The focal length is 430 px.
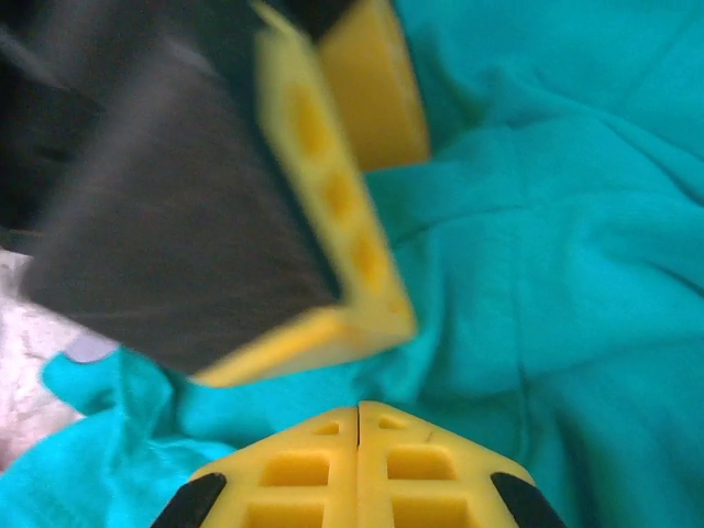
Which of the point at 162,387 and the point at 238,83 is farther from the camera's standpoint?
the point at 162,387

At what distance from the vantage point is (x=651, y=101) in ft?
0.385

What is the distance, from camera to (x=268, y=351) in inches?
2.55

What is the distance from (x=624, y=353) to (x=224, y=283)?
0.313 ft

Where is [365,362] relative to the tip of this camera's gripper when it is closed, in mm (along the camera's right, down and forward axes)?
(2, -10, 16)

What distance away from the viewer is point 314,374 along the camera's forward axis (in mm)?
115

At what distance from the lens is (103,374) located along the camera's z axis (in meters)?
0.138

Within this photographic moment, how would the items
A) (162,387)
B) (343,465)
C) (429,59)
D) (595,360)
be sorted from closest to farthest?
(343,465) < (595,360) < (162,387) < (429,59)

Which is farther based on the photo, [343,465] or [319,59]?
[319,59]

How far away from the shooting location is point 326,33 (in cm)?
10.4

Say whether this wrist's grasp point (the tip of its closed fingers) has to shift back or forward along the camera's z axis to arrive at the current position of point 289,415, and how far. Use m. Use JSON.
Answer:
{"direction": "forward", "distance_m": 0.021}

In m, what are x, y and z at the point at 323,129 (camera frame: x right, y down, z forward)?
(-0.004, -0.020, 0.063)

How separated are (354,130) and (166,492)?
0.114 meters

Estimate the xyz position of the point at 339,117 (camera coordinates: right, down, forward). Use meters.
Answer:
(-0.004, -0.040, 0.117)

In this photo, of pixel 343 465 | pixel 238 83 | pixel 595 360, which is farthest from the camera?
pixel 595 360

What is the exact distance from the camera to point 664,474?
0.310ft

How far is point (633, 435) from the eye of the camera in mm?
98

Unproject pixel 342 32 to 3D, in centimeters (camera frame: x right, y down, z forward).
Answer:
(-0.3, -5.6, 10.3)

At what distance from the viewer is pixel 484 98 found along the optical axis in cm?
13.5

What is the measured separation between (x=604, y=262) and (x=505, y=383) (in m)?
0.038

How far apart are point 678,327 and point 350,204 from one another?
0.085 meters

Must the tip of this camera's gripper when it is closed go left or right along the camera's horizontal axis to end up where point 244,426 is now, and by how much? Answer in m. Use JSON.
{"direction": "left", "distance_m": 0.031}

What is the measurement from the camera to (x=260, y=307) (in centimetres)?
5.9

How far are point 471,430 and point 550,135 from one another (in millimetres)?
82

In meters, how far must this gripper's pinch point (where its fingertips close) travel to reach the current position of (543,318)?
0.051

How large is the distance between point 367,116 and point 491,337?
65 millimetres

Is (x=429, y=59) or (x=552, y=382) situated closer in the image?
(x=552, y=382)
